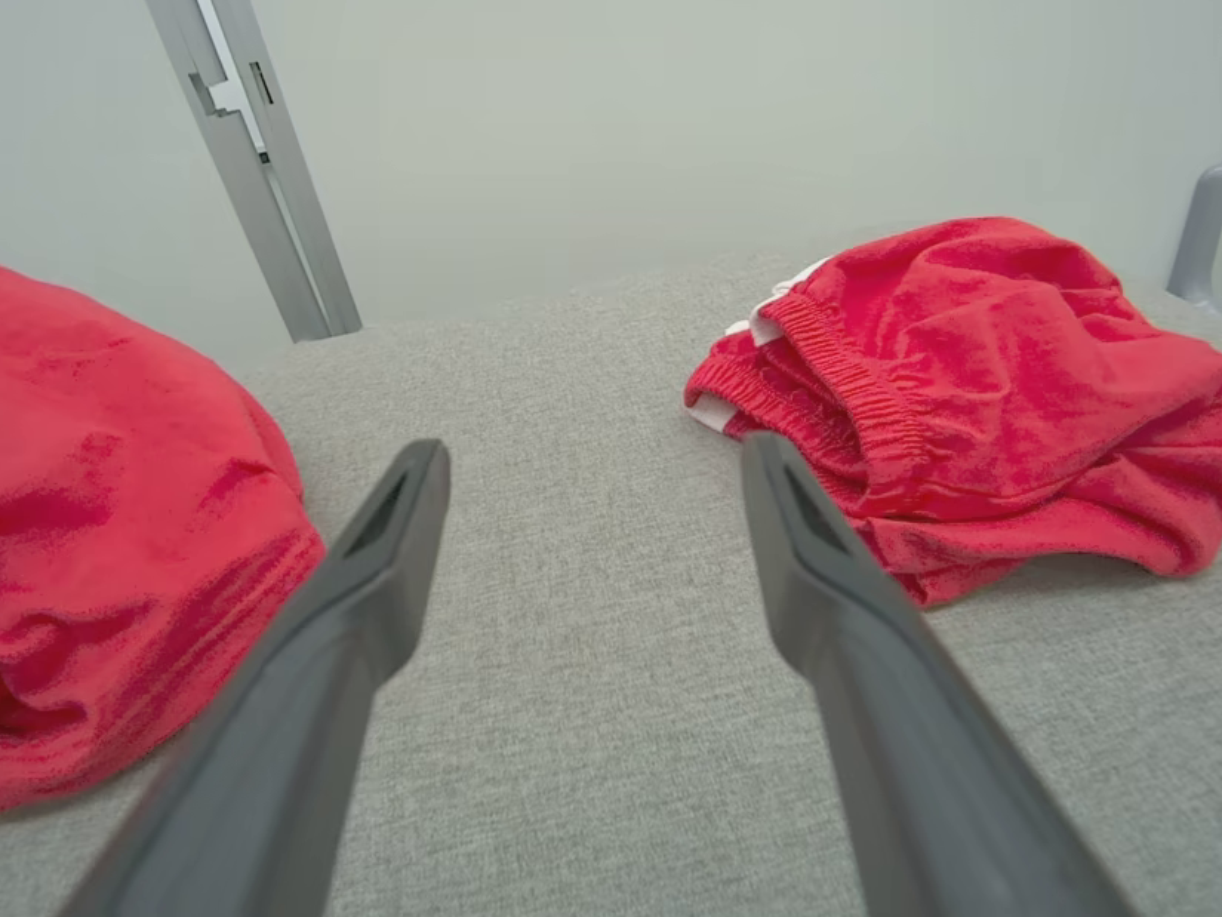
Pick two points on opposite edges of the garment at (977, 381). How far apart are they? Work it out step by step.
Physical size ≈ 15.0 cm
Opposite edges: (831, 259), (1202, 568)
Size in the image = √((1202 - 831)² + (568 - 259)²) = 483 px
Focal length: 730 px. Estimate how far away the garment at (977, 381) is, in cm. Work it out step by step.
Distance from the camera = focal length × physical size / size in the image = 730 × 15.0 / 483 = 22.7 cm
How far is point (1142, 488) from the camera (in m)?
0.20
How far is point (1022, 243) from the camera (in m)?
0.28
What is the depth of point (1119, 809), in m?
0.16
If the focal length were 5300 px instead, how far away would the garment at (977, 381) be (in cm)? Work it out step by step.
Distance from the camera = focal length × physical size / size in the image = 5300 × 15.0 / 483 = 164.6 cm
